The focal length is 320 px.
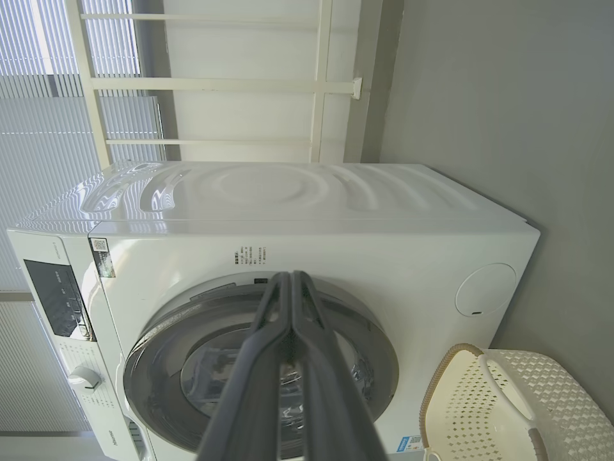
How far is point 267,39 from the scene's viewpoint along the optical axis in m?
0.927

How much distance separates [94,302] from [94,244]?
0.085 meters

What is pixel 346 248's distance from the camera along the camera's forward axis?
0.413 meters

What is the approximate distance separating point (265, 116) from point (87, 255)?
2.611 feet

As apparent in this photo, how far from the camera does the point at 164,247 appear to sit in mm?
378

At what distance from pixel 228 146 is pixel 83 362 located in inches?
30.55

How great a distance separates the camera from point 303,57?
962mm

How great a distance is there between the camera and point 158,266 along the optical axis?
0.382 metres

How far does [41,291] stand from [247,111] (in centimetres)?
80.5

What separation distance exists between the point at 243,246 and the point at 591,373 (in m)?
0.452

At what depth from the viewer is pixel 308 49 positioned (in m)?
0.954

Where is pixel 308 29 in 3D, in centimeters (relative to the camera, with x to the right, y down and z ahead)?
(0.4, -60.4, 93.1)

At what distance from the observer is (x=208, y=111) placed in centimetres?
100.1

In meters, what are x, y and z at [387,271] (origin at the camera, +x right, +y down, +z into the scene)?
(0.107, 0.054, 0.433)

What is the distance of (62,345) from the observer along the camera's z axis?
0.411 meters

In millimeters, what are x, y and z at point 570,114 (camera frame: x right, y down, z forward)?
(347, -152, 429)

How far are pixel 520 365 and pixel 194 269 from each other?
0.418 metres

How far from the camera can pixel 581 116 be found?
416 mm
